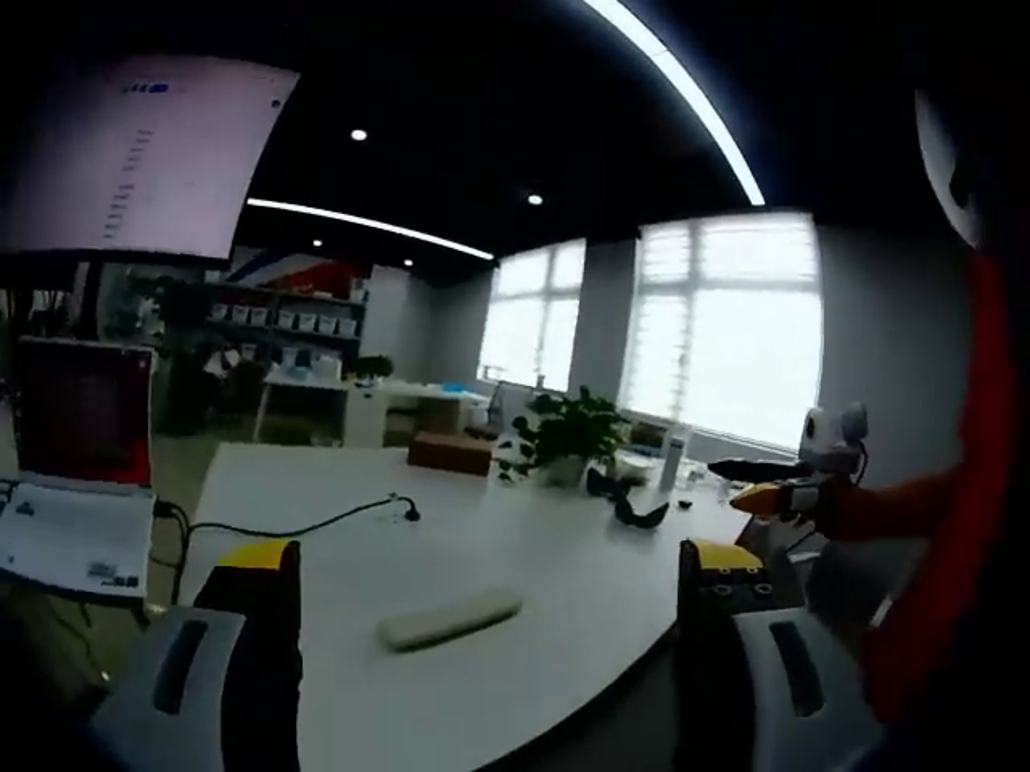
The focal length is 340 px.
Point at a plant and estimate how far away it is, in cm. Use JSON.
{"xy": [581, 427], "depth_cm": 118.3}
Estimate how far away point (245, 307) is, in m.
4.26
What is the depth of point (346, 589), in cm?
45.9
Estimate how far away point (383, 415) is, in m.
3.12
